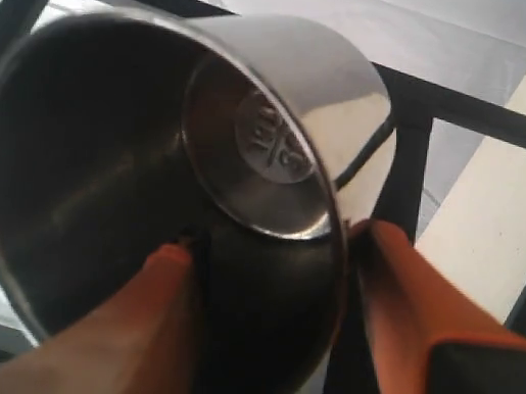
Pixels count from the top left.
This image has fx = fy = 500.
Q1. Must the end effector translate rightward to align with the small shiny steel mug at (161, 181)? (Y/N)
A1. N

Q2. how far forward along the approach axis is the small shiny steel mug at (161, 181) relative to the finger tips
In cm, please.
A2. 4

